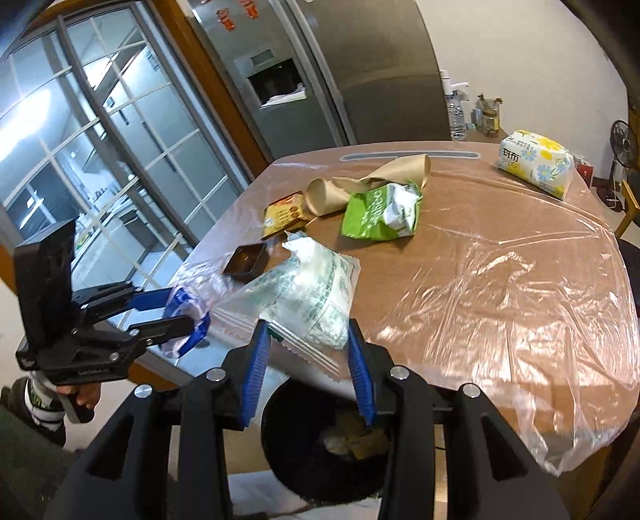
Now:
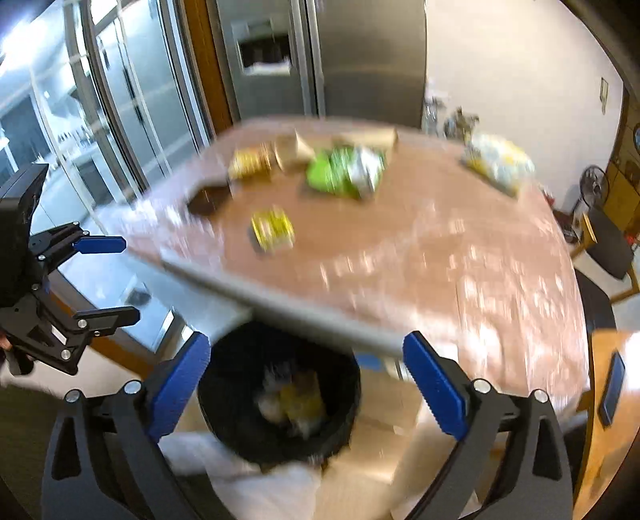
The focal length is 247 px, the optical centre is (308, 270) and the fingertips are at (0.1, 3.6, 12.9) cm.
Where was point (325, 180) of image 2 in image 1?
[361, 226]
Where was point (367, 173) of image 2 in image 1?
[403, 212]
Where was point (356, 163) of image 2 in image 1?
[390, 203]
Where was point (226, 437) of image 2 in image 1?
[287, 475]
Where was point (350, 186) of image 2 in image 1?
[387, 228]
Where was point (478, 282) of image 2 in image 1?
[529, 317]
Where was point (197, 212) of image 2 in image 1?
[236, 277]
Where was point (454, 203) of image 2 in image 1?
[497, 221]
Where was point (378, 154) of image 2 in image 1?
[411, 186]
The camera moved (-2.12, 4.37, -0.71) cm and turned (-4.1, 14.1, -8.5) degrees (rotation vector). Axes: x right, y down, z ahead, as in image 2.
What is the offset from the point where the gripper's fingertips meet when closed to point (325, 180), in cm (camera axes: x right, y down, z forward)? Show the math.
In image 1: (361, 226)
Lens distortion: too large to triangulate
Depth by eye ≈ 29.4 cm
Right of the camera ≈ 2.1 cm
Down from the camera ≈ -11.3 cm
From the fingertips = (right, down, depth) - fingertips = (2.1, -11.3, 29.4) - (0.1, 3.6, 12.9) = (2.0, -14.9, 16.5) cm
Would closing now pinch that exact spot? no
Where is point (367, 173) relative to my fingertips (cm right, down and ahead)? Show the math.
In image 1: (403, 212)
Lens distortion: too large to triangulate
Depth by eye ≈ 26.2 cm
Right of the camera ≈ 6.8 cm
Down from the camera ≈ -11.2 cm
From the fingertips = (right, down, depth) - fingertips = (6.8, -11.2, 26.2) - (0.1, 3.6, 12.9) = (6.7, -14.8, 13.3) cm
Would closing now pinch that exact spot? no
